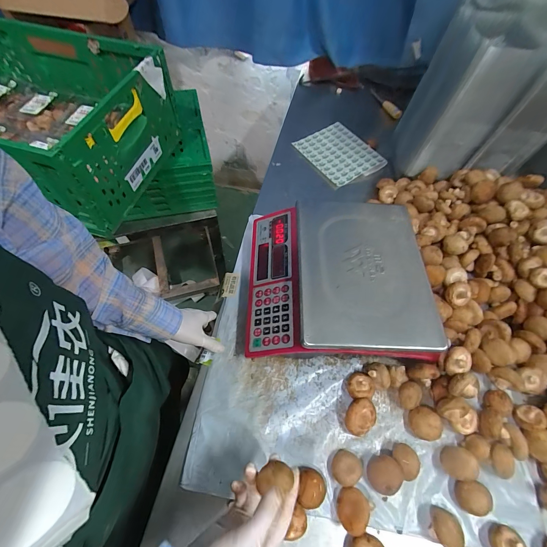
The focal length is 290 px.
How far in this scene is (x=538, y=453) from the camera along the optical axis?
1.489 feet

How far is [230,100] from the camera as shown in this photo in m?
1.339

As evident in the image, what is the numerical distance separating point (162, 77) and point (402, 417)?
0.842 m

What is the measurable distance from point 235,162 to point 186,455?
154.0cm

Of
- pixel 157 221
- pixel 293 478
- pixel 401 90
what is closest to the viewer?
pixel 293 478

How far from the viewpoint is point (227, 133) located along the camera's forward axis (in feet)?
4.973

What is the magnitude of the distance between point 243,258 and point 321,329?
0.261 m

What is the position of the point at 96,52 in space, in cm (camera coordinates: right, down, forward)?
(-41.8, -52.2, 68.1)

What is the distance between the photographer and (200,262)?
149.4 cm

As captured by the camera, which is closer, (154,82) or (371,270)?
(371,270)

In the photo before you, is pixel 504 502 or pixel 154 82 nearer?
pixel 504 502

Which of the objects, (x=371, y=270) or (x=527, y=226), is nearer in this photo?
(x=371, y=270)

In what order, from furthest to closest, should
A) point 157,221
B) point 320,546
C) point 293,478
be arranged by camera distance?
1. point 157,221
2. point 320,546
3. point 293,478

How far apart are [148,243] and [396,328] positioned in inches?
48.20

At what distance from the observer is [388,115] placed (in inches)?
40.09

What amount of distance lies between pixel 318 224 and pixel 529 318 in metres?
0.453

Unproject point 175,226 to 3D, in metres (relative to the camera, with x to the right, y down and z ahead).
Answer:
(-0.311, -0.150, 0.917)

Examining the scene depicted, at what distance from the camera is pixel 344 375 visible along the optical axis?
500mm

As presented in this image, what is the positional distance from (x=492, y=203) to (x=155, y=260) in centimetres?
127.3

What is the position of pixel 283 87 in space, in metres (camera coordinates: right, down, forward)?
(0.047, -0.829, 1.286)

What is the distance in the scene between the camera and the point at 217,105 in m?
1.371

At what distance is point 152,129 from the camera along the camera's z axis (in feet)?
2.266

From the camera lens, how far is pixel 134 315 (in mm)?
411
